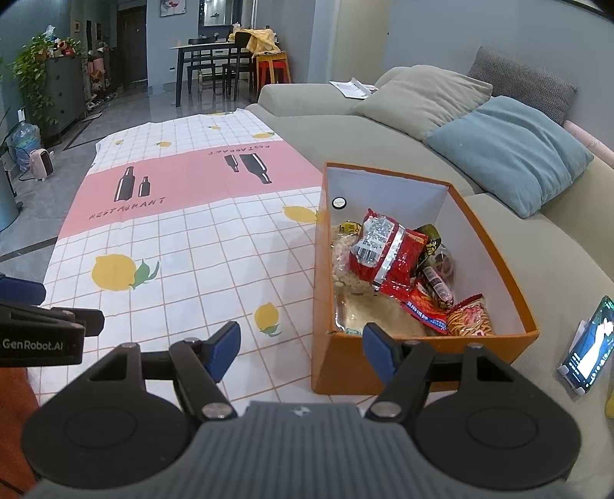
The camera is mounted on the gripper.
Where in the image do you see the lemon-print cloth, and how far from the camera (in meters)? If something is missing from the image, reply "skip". column 192, row 246, 0.407 metres
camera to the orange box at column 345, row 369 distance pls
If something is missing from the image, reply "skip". 0.222 metres.
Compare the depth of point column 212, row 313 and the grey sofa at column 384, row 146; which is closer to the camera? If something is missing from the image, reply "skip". Point column 212, row 313.
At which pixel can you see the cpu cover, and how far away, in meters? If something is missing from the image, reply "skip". skip
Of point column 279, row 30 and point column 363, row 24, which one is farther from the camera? Point column 279, row 30.
